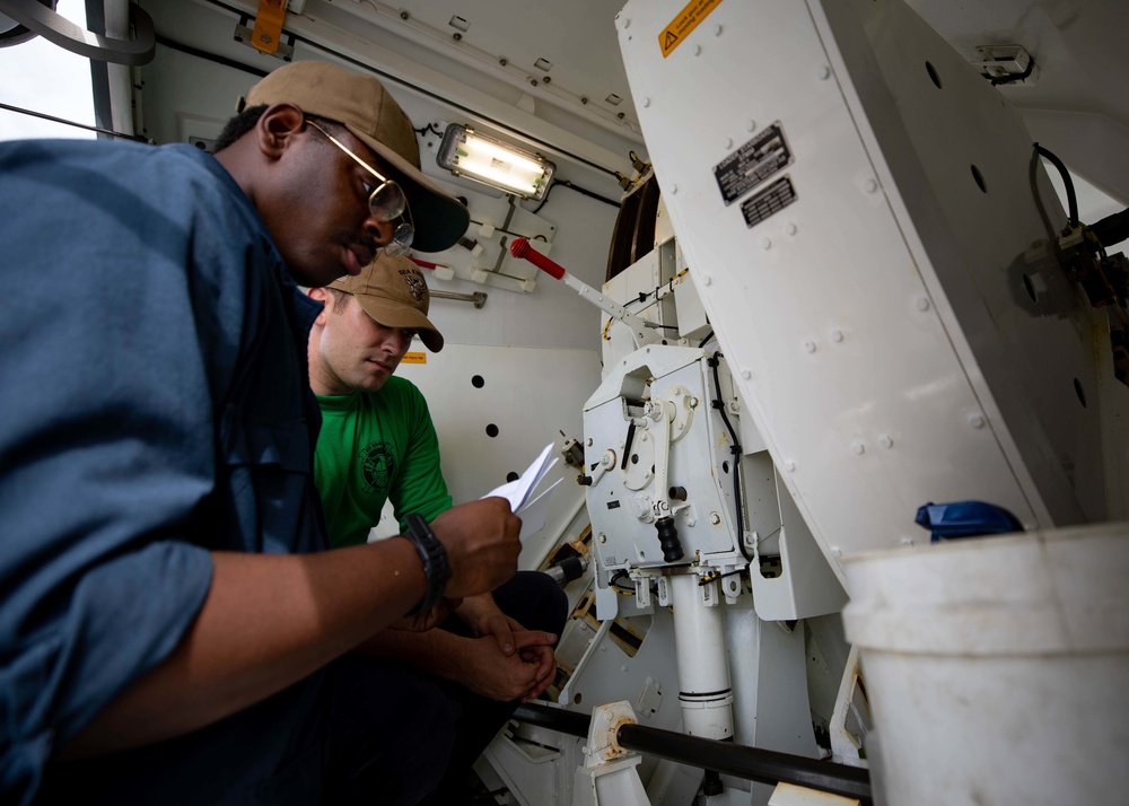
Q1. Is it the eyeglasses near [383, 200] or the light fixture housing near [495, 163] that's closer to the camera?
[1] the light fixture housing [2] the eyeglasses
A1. 2

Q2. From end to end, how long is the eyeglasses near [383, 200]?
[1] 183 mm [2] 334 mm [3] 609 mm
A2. 1

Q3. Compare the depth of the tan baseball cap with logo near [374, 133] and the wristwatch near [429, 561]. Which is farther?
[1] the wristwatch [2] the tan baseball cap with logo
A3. 2

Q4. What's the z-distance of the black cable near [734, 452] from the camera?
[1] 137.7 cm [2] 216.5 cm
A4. 1

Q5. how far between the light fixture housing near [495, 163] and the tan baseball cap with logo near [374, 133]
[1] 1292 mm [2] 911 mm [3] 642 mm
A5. 1

